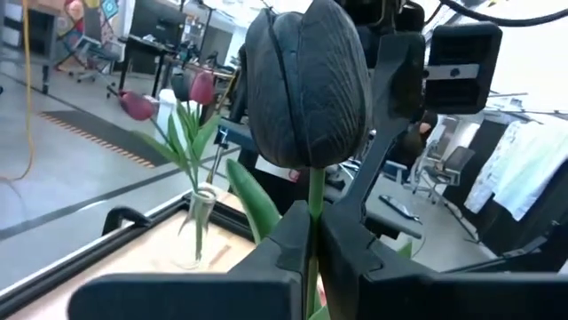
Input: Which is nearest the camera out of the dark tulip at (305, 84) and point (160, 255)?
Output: the dark tulip at (305, 84)
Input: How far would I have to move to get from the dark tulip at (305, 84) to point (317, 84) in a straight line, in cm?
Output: 0.3 centimeters
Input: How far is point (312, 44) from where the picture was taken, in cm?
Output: 8.1 centimeters
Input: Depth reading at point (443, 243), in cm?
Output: 348.5 centimeters
